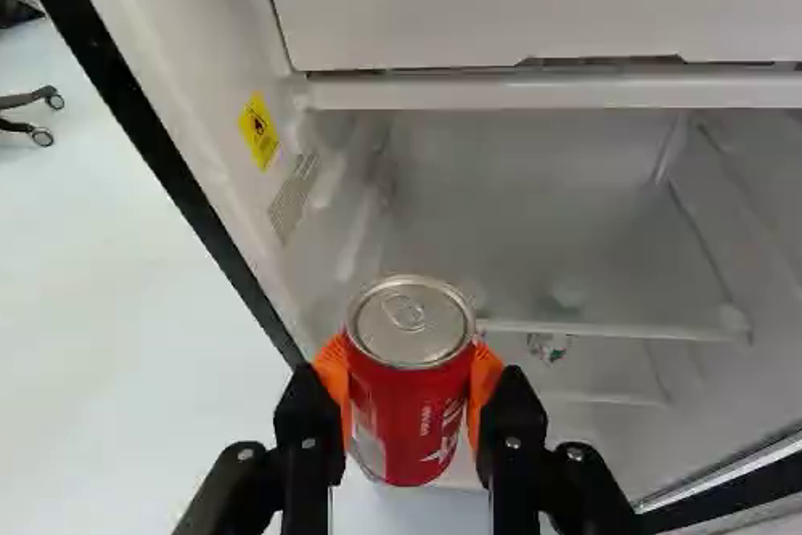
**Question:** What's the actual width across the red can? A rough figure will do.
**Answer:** 4 cm

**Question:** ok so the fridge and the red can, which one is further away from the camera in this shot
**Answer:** the fridge

